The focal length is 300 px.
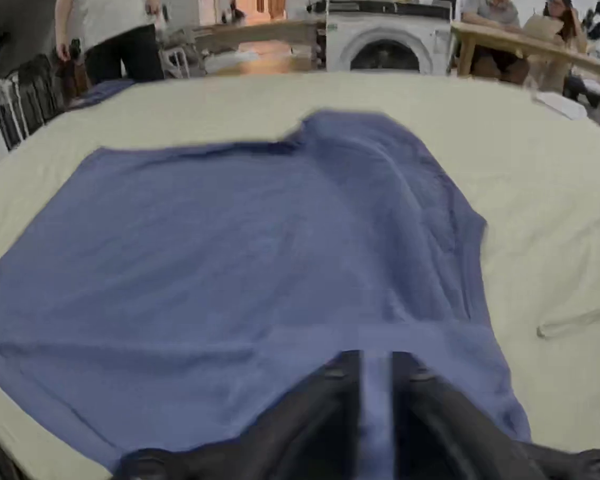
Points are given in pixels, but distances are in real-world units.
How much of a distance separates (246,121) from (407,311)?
1.596ft

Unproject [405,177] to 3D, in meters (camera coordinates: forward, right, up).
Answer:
(0.340, 0.125, 0.076)

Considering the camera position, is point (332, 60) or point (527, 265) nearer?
point (527, 265)

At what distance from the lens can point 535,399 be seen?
5.80 inches

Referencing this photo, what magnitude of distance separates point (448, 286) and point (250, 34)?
1637 millimetres

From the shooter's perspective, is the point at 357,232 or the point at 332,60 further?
the point at 332,60

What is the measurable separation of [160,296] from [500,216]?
14.34 inches

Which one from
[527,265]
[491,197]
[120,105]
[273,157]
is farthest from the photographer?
[120,105]

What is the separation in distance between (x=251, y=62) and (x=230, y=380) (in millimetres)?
2228

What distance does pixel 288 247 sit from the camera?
289mm

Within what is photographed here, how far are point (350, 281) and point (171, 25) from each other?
21.730 ft

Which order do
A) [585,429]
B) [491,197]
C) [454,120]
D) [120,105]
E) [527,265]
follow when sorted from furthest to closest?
[120,105] > [454,120] > [491,197] > [527,265] > [585,429]

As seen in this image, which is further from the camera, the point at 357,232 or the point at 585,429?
the point at 357,232

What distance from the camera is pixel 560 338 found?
17.2cm

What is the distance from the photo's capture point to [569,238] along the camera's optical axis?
24.5 cm

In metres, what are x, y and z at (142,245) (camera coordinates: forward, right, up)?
(0.317, -0.179, -0.008)

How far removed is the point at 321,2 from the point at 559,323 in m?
2.931

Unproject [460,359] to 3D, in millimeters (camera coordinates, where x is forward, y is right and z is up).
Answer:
(153, 92, -74)

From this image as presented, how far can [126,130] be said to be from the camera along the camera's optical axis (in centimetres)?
64.0

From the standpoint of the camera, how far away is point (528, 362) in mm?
169

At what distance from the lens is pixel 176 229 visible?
0.329 metres

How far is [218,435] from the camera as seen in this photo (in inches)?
6.52

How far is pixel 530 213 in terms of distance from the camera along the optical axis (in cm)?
28.5
